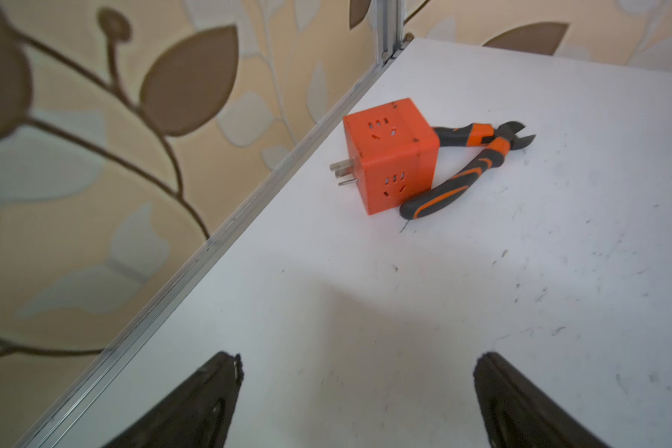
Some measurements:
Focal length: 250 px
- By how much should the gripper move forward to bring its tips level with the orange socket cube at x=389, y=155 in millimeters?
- 116 mm.
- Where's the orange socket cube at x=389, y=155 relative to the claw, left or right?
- Right.
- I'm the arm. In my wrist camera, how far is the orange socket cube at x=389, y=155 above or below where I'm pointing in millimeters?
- Up 48 mm.
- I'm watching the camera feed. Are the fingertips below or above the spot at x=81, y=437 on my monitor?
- Above.
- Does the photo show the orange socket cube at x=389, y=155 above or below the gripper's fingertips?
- Above.
